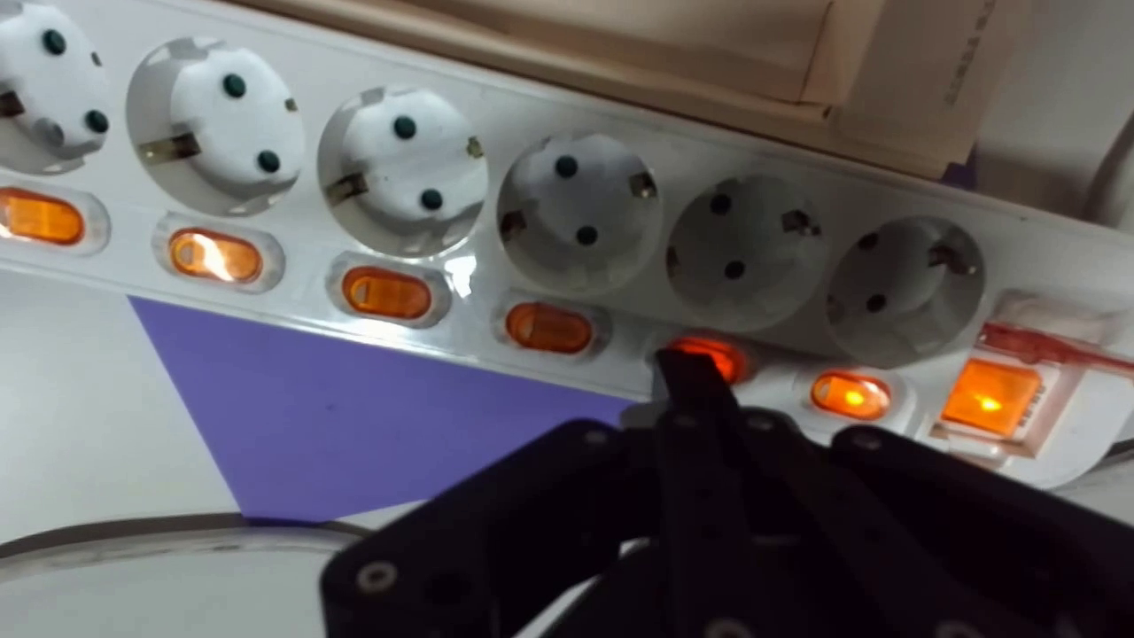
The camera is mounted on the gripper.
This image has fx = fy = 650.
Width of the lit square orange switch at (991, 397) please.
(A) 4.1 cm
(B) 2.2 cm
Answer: (B) 2.2 cm
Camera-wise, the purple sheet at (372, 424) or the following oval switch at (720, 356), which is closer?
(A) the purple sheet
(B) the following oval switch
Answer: (B) the following oval switch
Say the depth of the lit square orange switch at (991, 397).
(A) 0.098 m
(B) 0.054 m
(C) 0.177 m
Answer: (C) 0.177 m
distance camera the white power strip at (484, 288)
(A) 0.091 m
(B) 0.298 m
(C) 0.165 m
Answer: (C) 0.165 m
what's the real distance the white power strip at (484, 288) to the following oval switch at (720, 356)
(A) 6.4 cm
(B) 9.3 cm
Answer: (A) 6.4 cm
